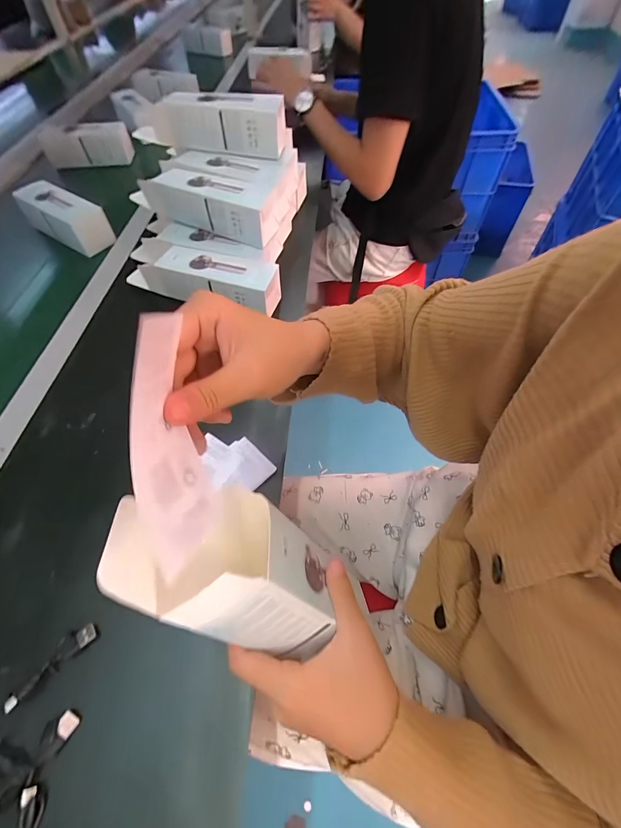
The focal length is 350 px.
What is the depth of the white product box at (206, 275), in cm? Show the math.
Opposite edges: (131, 273), (280, 299)
Physical size ≈ 21.9 cm
Size in the image = √((280 − 131)² + (299 − 273)²) = 151 px
Distance = focal length × physical size ÷ size in the image = 350 × 21.9 ÷ 151 = 50.8 cm
